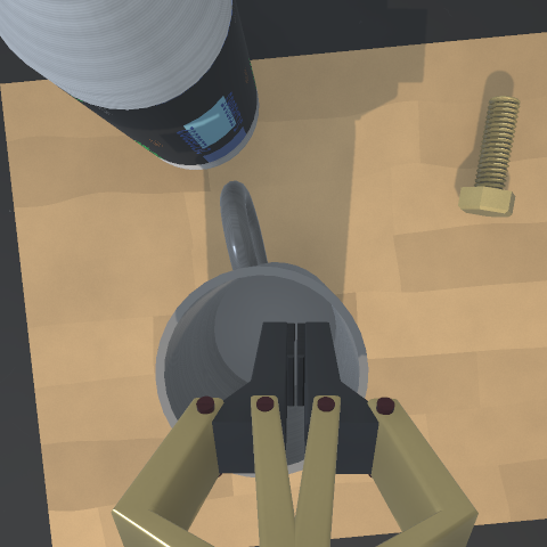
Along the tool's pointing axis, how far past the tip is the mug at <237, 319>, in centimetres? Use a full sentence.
The approach depth from the fingertips to the mug at <237, 319> is about 9.2 centimetres.
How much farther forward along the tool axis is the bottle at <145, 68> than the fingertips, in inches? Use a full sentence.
For the fingertips to be even with the bottle at <145, 68>, the arm must advance 1.1 inches.
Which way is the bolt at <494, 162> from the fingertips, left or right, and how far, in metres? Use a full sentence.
The horizontal offset in the image from the tool tip to the bolt at <494, 162> is 0.100 metres to the right.
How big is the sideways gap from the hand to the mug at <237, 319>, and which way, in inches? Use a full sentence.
The side offset from the fingertips to the mug at <237, 319> works out to 1.3 inches to the left.
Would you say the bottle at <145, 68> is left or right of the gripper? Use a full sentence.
The bottle at <145, 68> is positioned to the gripper's left.
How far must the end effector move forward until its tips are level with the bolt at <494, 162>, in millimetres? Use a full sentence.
Ignoring sideways offset, the bolt at <494, 162> is ahead of the fingertips along the gripper's pointing direction by 126 millimetres.
